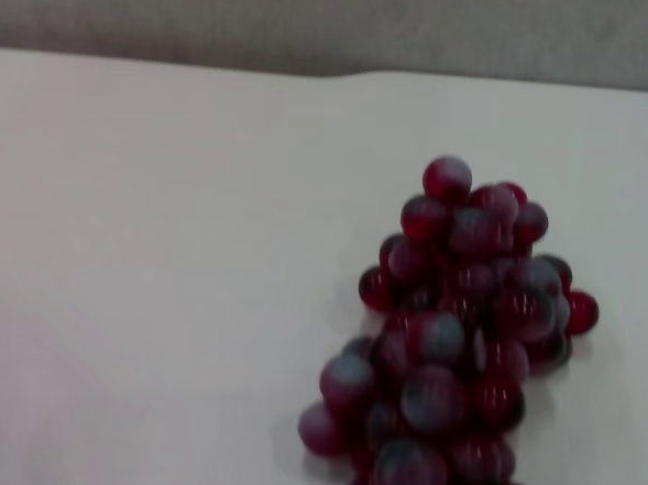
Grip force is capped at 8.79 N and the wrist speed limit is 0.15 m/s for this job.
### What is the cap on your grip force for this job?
8.79 N

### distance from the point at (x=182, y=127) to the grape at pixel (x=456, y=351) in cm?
28.2 cm

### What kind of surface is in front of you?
It is a plain, smooth, whitish surface.

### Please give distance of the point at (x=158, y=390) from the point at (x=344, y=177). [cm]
18.1 cm

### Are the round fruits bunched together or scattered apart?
Bunched together

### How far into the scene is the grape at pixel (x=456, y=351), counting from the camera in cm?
22.4 cm

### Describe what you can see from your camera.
A bunch of dark red and purple grapes lies on a plain whitish surface, towards the right side of the view. The bunch runs down to the bottom edge of the picture. Beyond the far edge of the surface there is a grey area.

